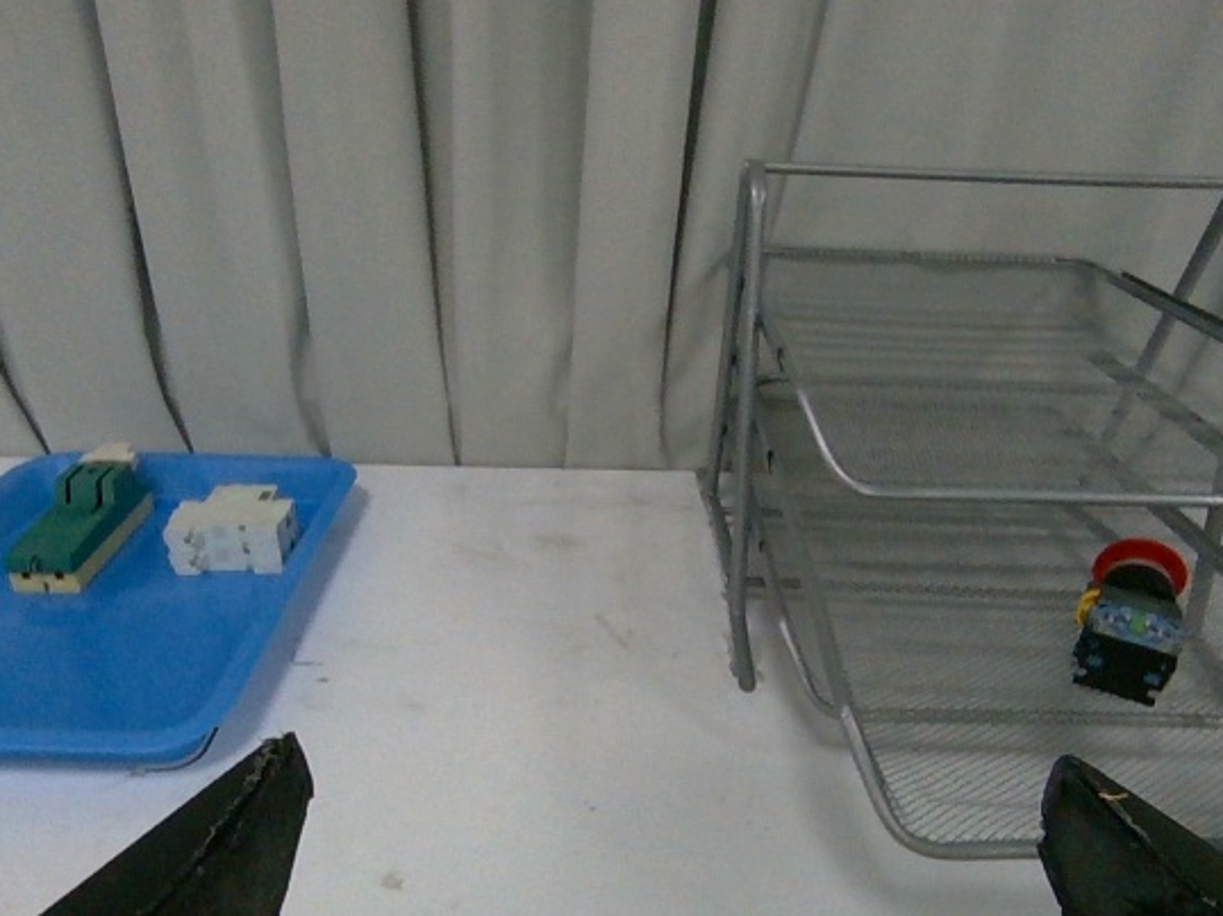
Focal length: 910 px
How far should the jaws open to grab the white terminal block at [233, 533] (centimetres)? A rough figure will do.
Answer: approximately 9 centimetres
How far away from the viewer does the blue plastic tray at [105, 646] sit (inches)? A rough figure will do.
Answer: approximately 21 inches
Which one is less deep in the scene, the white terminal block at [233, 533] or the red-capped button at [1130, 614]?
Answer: the red-capped button
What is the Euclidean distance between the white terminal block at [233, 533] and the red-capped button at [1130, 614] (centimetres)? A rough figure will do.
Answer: approximately 52 centimetres
